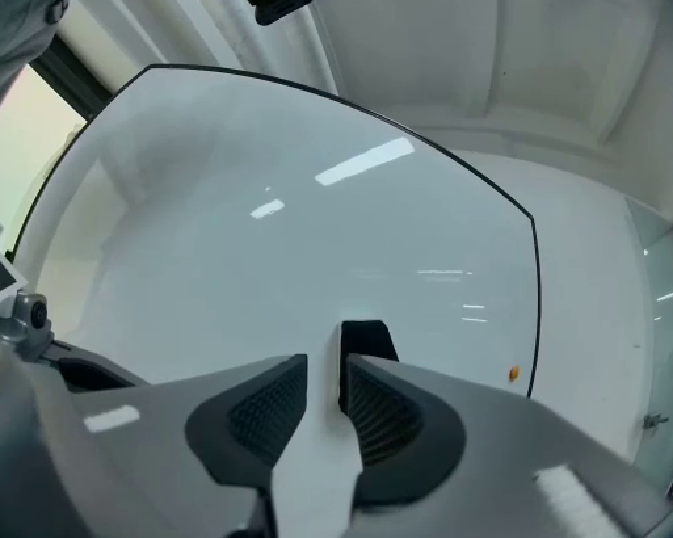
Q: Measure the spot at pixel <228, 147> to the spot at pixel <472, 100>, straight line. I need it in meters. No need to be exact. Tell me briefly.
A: Roughly 2.23 m.
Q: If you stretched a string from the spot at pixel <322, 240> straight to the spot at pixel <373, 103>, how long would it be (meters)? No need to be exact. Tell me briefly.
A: Somewhere around 2.11 m.
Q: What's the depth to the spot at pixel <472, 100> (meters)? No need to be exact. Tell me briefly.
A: 1.27 m, roughly.
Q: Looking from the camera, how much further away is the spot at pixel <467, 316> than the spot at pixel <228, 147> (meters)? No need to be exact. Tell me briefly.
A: Roughly 0.07 m.
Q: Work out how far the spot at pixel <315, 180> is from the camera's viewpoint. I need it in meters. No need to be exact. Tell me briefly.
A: Looks like 0.29 m.
